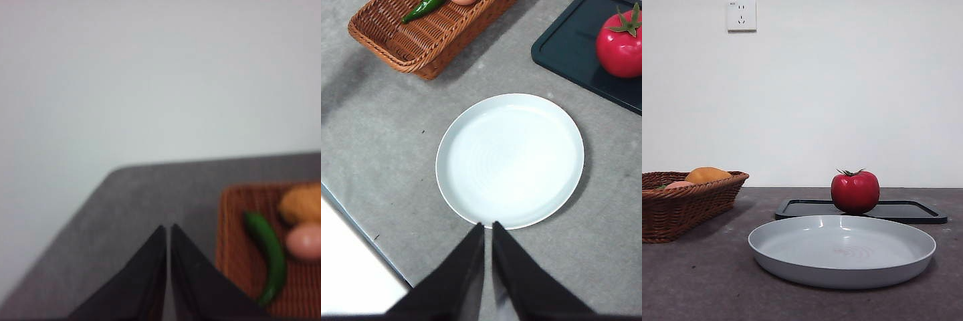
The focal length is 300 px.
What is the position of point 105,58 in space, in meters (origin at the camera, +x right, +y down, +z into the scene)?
(-0.129, -0.239, 0.718)

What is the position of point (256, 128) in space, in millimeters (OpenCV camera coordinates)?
(230, -76, 724)

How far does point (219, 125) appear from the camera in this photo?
28.91 inches

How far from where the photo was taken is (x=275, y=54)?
2.194 ft

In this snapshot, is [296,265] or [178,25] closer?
[296,265]

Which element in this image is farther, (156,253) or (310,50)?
(310,50)

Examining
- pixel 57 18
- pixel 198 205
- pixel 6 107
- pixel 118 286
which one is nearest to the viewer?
pixel 118 286

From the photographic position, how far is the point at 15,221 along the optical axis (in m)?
0.863

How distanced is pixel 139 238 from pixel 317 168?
39.8 cm

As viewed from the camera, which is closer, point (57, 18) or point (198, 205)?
point (198, 205)

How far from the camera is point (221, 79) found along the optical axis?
701 mm

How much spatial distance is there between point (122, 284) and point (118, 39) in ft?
2.295

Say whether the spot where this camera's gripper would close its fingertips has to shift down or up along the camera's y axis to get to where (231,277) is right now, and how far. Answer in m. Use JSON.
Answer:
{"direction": "down", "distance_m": 0.089}

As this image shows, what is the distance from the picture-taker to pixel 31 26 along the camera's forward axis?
0.710 meters

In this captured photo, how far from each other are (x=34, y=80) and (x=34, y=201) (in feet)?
1.064

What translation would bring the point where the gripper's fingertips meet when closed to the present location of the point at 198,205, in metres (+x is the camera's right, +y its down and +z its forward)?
(0.066, 0.054, 0.439)

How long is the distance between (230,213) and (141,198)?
0.255 metres

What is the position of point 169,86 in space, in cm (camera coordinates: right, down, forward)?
(2.2, -17.6, 72.2)

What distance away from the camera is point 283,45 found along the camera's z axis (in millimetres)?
661

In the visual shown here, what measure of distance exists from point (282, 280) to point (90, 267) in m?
0.260

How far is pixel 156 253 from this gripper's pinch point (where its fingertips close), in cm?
2.6

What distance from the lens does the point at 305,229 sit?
35.9 cm

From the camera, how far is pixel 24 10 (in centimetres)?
70.2

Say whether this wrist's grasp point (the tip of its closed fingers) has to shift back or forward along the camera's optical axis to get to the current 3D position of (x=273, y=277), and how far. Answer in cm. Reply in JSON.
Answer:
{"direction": "forward", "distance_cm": 20.3}

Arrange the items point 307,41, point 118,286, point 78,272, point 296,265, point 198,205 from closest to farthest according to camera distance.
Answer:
point 118,286
point 296,265
point 78,272
point 198,205
point 307,41

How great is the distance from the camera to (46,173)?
82.1 centimetres

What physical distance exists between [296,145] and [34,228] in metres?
0.727
